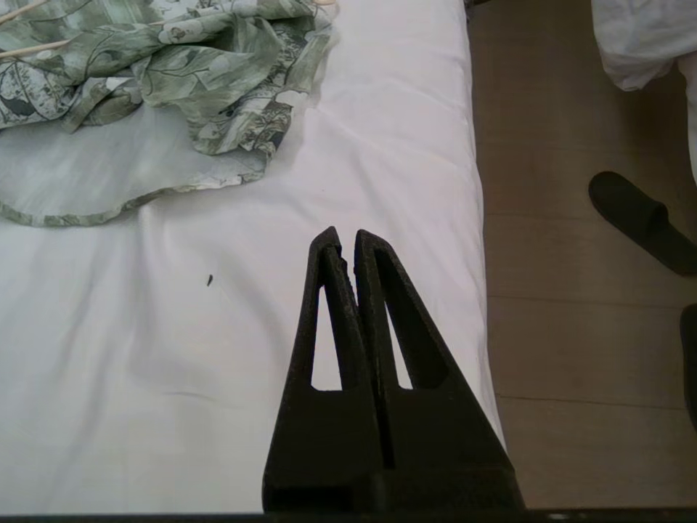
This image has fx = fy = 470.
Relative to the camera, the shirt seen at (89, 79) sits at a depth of 14.0in.
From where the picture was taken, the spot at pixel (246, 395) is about 10.3in away.
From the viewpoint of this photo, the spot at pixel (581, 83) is 51.6in away.
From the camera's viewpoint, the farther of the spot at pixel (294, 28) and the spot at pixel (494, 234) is the spot at pixel (494, 234).
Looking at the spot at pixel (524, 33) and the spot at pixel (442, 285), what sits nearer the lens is the spot at pixel (442, 285).
